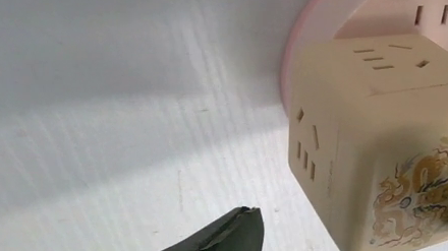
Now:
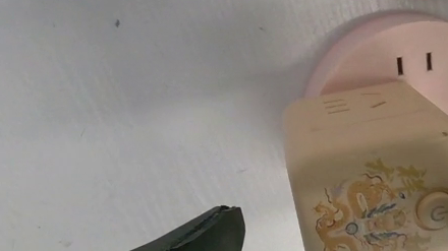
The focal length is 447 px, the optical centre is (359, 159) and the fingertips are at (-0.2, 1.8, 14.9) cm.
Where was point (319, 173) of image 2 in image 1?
[395, 147]
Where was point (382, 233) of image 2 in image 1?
[428, 206]
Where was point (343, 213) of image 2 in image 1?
[403, 188]
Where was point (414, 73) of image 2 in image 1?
[430, 25]
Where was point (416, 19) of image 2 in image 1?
out of view
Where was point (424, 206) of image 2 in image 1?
out of view
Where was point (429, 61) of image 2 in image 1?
[444, 14]
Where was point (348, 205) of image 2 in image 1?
[411, 180]
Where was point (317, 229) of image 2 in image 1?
[375, 204]
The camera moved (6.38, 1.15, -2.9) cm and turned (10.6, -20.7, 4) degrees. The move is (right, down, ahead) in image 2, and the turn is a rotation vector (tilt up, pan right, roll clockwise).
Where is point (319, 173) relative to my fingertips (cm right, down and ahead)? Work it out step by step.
In image 1: (395, 147)
Lens distortion: small
With the camera's turn undone = (395, 147) rotated by (-10.6, 20.7, -4) degrees = (574, 225)
Parallax in x = 574 - 319 = 255 px
Pixels from centre = 574 - 359 = 215 px
Depth = (focal length × move right - pixels from centre × move ahead) / parallax = (447 × 6.38 - 215 × (-2.9)) / 255 = (2851.86 - (-623.5)) / 255 = 3475.36 / 255 = 13.6 cm
Right of the camera = (x - centre x) × depth / focal length = (319 - 359) × 13.6 / 447 = -1.2 cm
Down from the camera = (y - centre y) × depth / focal length = (173 - 159) × 13.6 / 447 = 0.4 cm
Offset = (right, down, depth) - fingertips = (-1.2, 0.4, 13.6) - (-0.2, 1.8, 14.9) = (-1.0, -1.4, -1.3) cm
Between the fingers? no
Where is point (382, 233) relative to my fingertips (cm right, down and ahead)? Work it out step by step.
In image 1: (428, 206)
Lens distortion: small
With the camera's turn undone = (428, 206) rotated by (-10.6, 20.7, -4) degrees = (626, 294)
Parallax in x = 626 - 382 = 244 px
Pixels from centre = 626 - 359 = 267 px
Depth = (focal length × move right - pixels from centre × move ahead) / parallax = (447 × 6.38 - 267 × (-2.9)) / 244 = (2851.86 - (-774.3)) / 244 = 3626.16 / 244 = 14.9 cm
Right of the camera = (x - centre x) × depth / focal length = (382 - 359) × 14.9 / 447 = 0.8 cm
Down from the camera = (y - centre y) × depth / focal length = (233 - 159) × 14.9 / 447 = 2.5 cm
Offset = (right, down, depth) - fingertips = (0.8, 2.5, 14.9) - (-0.2, 1.8, 14.9) = (1.0, 0.7, 0.0) cm
Between the fingers? yes
